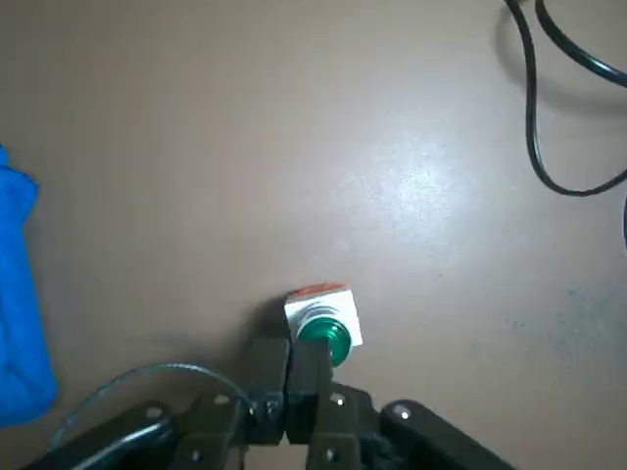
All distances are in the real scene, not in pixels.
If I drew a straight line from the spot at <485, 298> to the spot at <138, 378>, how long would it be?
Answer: 236 mm
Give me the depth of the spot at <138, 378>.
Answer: 251 mm
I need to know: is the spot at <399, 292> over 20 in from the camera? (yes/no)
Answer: No
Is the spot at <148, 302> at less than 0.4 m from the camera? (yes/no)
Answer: Yes
